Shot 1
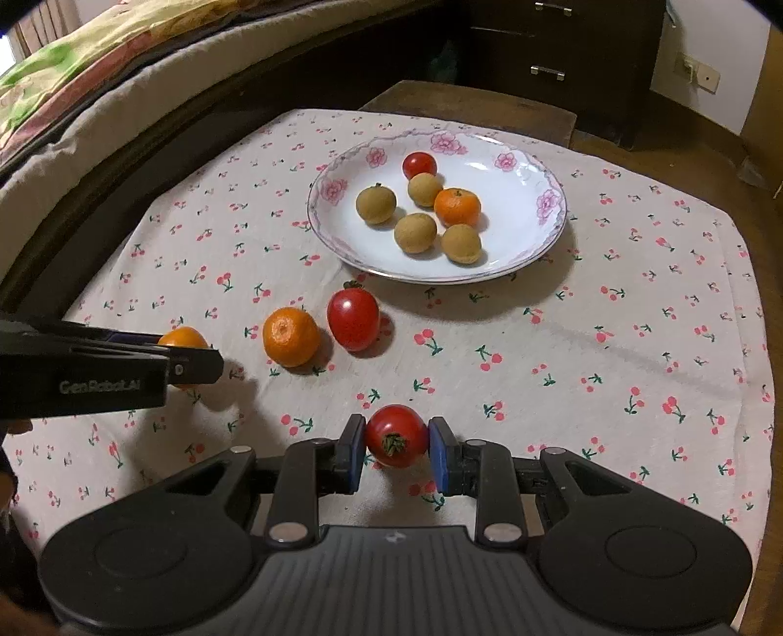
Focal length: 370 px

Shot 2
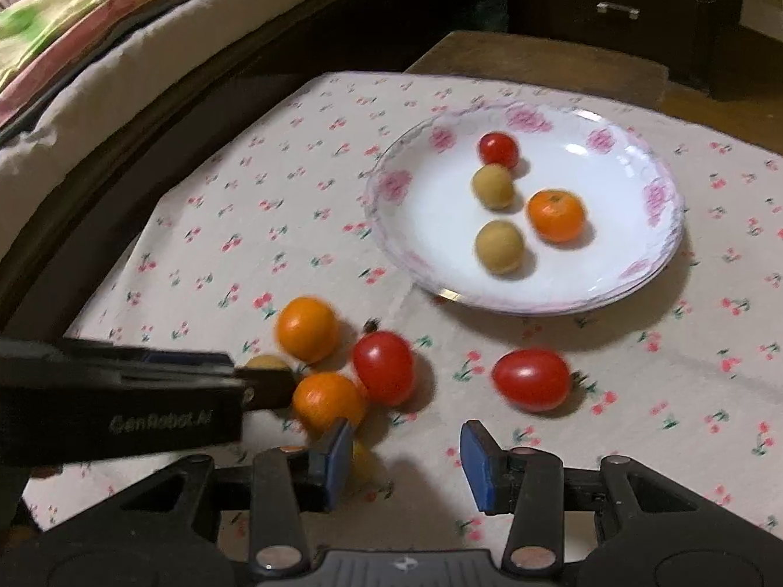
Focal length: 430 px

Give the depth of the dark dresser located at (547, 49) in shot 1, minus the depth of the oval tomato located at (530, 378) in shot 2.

48.0cm

